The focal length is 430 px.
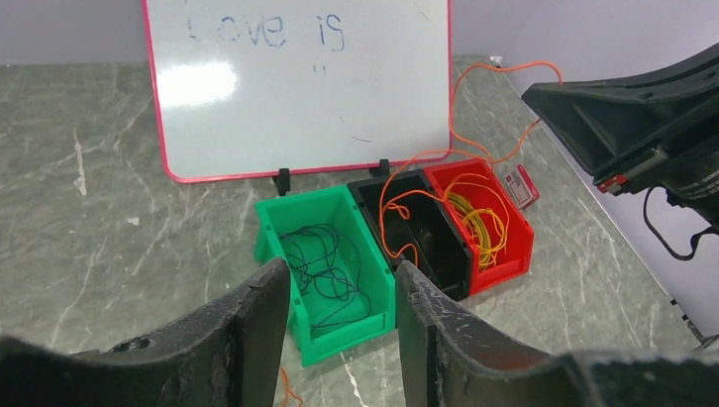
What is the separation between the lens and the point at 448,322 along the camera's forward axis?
0.088m

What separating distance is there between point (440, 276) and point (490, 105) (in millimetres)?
443

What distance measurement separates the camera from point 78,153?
20.73 inches

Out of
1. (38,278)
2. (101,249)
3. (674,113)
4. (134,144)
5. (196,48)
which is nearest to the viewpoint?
(674,113)

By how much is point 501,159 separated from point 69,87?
69.1 centimetres

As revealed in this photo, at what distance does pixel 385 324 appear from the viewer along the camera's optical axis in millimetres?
494

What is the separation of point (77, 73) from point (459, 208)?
22.91 inches

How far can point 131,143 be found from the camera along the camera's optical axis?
0.558 metres

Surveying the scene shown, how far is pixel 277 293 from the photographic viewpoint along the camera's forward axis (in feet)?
0.382

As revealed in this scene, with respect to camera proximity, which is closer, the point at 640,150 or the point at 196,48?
the point at 640,150

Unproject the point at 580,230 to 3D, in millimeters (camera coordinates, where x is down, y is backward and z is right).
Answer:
(48, -759, 396)

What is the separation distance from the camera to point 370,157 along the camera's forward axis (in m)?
0.627

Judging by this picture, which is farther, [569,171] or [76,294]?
[569,171]

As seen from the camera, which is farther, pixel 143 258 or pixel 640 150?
pixel 143 258

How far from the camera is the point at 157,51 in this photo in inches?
19.94

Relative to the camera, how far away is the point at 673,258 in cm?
77.5

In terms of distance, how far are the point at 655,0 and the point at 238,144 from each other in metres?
0.736

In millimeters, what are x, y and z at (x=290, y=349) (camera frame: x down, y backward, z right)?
(166, -482, -78)

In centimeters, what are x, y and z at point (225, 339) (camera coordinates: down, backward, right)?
(2.5, -7.8, -2.5)

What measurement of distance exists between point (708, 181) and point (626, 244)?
574mm

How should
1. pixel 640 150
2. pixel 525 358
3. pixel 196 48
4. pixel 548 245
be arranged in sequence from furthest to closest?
1. pixel 548 245
2. pixel 196 48
3. pixel 640 150
4. pixel 525 358

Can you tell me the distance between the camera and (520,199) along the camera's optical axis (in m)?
0.732

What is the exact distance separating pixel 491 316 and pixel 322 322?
0.814 ft
